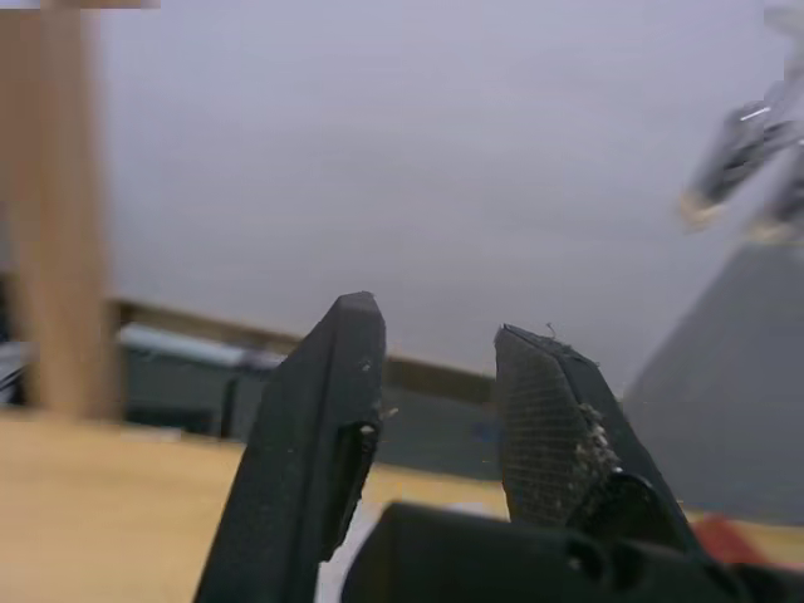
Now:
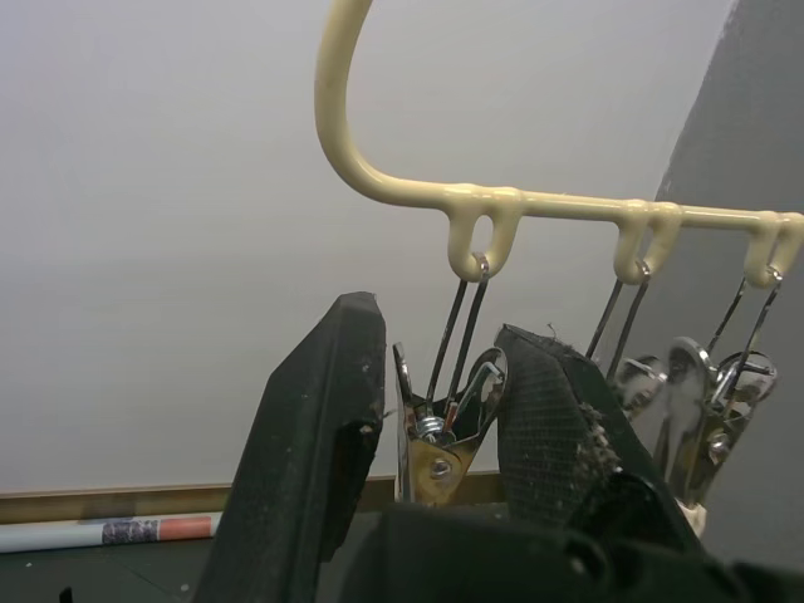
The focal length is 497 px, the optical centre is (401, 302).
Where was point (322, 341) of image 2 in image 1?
on the gripper
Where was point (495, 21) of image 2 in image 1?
out of view
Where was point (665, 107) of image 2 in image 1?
out of view
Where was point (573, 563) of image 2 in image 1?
on the gripper
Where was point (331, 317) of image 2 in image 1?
on the gripper
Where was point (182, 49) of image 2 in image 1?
out of view
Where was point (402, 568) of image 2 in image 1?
on the gripper
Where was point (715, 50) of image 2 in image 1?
out of view
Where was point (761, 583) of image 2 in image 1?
on the gripper
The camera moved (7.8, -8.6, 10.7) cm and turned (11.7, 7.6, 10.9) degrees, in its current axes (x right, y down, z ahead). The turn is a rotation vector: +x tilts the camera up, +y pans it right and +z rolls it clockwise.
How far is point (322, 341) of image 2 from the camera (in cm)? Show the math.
Same point in image 1: it moves with the camera, so can't triangulate
Depth by eye ≈ 7.9 cm
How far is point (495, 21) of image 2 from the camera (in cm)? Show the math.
Same point in image 1: out of view, so can't triangulate
Depth by eye ≈ 60.4 cm
